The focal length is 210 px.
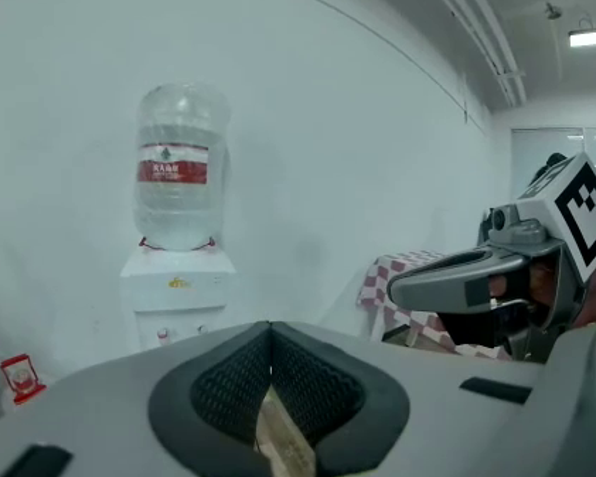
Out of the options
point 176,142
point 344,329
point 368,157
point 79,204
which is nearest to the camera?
point 176,142

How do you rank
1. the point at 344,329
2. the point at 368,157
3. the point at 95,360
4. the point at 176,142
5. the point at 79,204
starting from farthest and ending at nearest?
the point at 344,329, the point at 368,157, the point at 95,360, the point at 79,204, the point at 176,142

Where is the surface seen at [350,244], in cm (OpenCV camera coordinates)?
(27.8, 3.1, 113.8)

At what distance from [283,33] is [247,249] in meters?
0.98

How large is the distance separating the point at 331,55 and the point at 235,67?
0.53 metres

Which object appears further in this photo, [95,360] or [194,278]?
[95,360]

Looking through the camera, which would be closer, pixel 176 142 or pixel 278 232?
pixel 176 142

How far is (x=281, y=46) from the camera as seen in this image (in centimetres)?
72.3

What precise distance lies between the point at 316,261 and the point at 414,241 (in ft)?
2.80

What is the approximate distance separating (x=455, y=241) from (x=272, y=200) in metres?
1.95

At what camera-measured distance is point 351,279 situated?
1.21m

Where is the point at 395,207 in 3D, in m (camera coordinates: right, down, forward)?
(0.608, -0.185, 1.284)

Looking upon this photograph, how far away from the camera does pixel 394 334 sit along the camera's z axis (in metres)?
1.36

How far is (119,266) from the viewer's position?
0.59 m

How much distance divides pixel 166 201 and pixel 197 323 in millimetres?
344

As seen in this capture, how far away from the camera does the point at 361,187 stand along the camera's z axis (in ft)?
3.61

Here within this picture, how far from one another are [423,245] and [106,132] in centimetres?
195.5

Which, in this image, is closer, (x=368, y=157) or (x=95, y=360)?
(x=95, y=360)

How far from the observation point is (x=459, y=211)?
6.051 feet

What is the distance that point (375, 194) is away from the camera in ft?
3.84

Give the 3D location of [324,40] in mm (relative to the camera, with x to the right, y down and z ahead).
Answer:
(170, -981, 824)

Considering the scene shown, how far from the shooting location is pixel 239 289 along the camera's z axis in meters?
0.86

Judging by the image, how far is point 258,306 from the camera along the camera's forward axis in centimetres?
92.9
